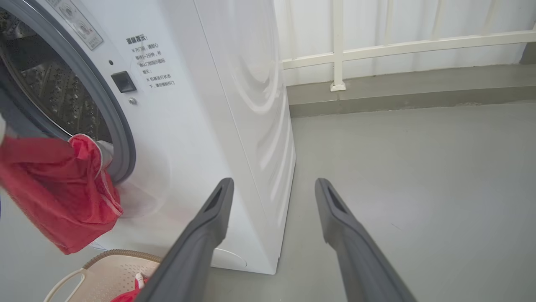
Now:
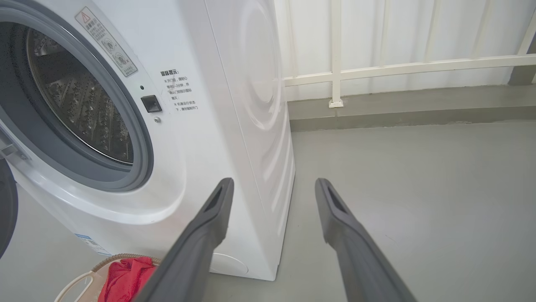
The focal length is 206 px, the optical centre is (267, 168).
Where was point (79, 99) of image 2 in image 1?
[62, 86]
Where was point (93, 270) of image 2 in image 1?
[84, 267]
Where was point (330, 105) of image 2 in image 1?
[331, 88]
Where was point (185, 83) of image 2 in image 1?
[156, 51]
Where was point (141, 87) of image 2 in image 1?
[110, 62]
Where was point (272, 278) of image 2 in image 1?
[272, 272]
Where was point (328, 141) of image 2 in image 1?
[329, 127]
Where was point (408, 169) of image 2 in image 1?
[415, 154]
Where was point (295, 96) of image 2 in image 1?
[294, 79]
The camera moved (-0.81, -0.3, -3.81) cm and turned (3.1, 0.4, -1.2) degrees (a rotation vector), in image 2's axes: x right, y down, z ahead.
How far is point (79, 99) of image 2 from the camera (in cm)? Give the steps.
In image 1: (62, 86)
Lens distortion: too large to triangulate
Estimated depth ≈ 56.9 cm
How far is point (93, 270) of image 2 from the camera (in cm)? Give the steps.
In image 1: (84, 267)
Lens distortion: too large to triangulate
Estimated depth ≈ 47.0 cm
